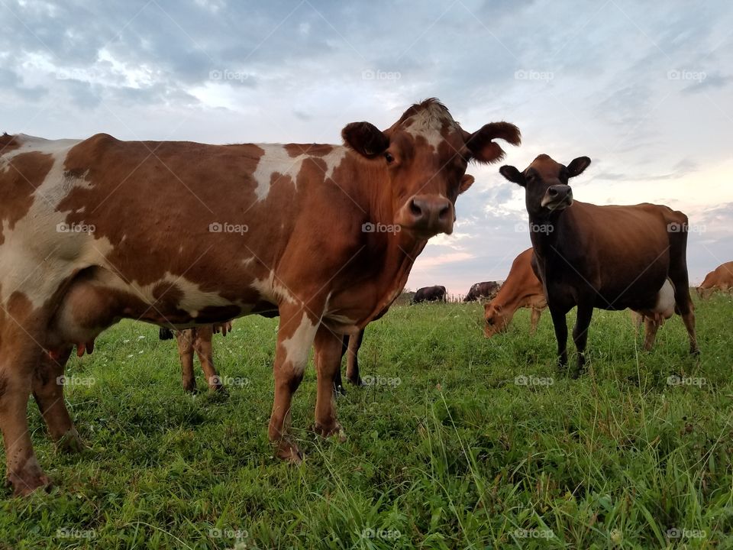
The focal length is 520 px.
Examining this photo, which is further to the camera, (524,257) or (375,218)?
(524,257)

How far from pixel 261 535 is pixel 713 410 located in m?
3.29

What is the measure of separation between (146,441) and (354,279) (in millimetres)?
2341

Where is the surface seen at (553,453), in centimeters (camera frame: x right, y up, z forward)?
(114, -108, 313)

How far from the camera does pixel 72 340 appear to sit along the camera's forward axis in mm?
4312

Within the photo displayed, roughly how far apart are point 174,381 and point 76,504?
11.9 feet

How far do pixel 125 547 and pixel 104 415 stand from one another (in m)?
2.74

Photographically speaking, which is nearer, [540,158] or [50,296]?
[50,296]

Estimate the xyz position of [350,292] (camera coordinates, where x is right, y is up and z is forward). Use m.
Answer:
(-0.14, -0.15, 4.46)

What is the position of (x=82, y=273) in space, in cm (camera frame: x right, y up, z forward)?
(-231, 2, 419)

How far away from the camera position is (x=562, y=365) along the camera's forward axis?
6766 mm

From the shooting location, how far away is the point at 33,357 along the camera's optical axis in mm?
3994

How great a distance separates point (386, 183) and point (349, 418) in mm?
2342

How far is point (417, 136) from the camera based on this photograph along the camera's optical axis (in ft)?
13.4

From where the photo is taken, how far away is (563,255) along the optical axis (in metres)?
7.02

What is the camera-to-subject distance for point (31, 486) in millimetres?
3709

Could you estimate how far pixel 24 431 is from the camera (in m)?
3.89

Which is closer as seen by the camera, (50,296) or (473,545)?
(473,545)

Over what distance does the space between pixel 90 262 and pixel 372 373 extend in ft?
13.4

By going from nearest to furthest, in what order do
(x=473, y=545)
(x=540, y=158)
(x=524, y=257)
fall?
(x=473, y=545) → (x=540, y=158) → (x=524, y=257)

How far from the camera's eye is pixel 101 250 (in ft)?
13.4

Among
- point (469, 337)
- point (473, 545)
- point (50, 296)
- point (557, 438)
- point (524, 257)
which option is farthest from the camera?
point (524, 257)

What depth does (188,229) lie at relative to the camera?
412cm
